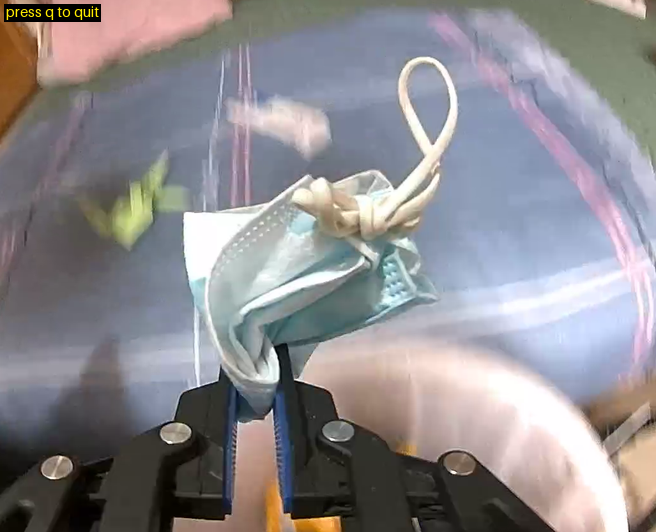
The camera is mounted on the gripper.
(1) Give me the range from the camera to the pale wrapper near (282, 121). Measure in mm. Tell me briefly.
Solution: About 449mm.
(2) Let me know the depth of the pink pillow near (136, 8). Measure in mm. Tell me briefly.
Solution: Estimated at 736mm.
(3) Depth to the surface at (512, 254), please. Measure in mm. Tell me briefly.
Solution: Around 293mm.
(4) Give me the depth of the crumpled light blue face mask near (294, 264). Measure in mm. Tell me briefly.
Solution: Roughly 113mm.
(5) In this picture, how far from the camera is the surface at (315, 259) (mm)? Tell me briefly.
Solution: Somewhere near 114mm.
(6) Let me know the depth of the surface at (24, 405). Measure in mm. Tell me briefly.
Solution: About 277mm from the camera.
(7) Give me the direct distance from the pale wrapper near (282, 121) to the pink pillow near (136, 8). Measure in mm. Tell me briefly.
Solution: Estimated: 683mm.
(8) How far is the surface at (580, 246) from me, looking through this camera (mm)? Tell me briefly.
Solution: It's 284mm away.
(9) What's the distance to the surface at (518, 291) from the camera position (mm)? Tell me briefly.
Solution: 276mm from the camera.
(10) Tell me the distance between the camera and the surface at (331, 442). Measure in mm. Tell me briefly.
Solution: Roughly 79mm.
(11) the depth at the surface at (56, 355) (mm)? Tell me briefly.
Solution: Somewhere near 304mm.
